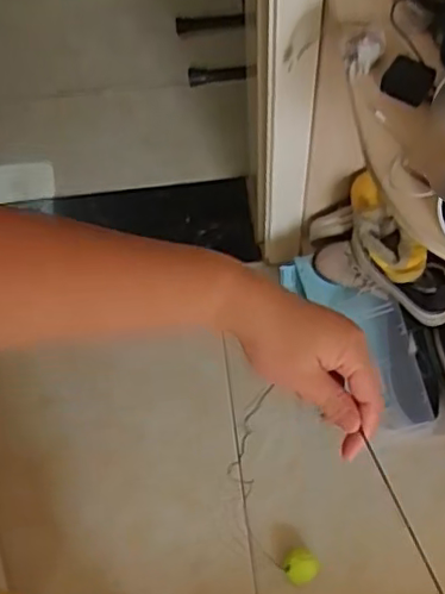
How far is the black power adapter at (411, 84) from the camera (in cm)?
85.4
